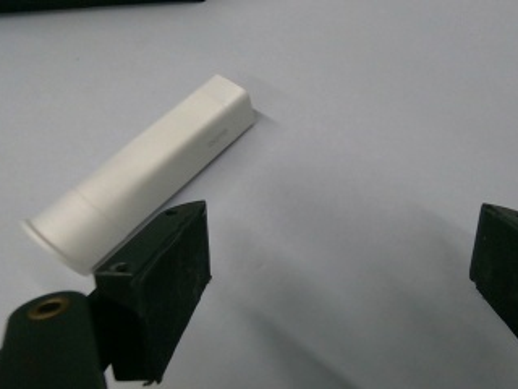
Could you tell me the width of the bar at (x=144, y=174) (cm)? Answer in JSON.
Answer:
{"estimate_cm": 2.4}
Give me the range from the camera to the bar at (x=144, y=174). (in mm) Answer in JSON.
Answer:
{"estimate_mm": 124}
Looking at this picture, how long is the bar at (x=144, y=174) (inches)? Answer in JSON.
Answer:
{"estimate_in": 3.4}
